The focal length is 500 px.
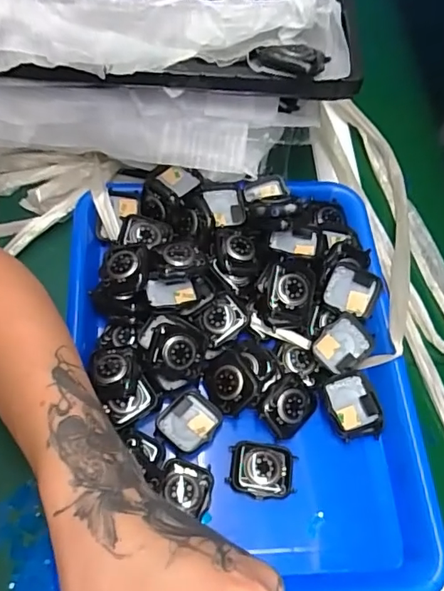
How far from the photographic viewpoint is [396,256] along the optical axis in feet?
1.44

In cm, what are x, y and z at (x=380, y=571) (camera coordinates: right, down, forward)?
(10.5, 18.7, 32.0)

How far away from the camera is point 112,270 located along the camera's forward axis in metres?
0.38

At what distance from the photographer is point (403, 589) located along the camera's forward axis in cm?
29.9

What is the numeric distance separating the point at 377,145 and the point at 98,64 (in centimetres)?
28.2

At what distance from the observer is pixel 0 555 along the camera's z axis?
0.31 meters

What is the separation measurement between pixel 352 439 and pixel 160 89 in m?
0.29

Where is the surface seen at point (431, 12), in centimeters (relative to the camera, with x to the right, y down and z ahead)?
(34.3, -45.8, 90.3)

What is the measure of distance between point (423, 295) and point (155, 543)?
1.131ft

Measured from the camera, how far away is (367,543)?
0.33 metres

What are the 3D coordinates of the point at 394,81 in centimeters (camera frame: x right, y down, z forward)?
(32.5, -39.6, 102.0)

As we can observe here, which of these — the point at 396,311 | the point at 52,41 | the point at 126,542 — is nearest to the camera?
the point at 126,542

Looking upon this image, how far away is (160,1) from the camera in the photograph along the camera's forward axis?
0.35 m

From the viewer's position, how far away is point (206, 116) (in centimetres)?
39.1

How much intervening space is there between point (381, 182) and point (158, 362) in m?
0.29

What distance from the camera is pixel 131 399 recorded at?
35.2 centimetres

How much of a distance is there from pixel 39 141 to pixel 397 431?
357 mm

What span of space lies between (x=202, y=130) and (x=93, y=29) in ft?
0.34

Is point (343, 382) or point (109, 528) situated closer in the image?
point (109, 528)

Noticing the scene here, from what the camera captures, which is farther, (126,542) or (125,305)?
(125,305)

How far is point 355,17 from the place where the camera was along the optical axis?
3.041 feet

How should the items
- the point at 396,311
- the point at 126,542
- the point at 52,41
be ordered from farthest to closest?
the point at 396,311 → the point at 52,41 → the point at 126,542
